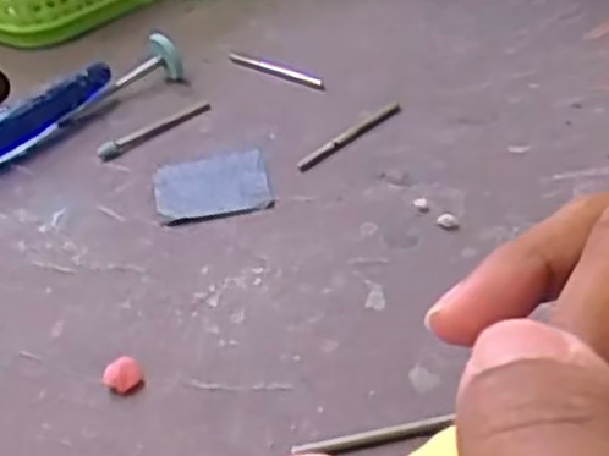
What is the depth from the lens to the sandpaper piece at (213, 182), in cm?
26.6
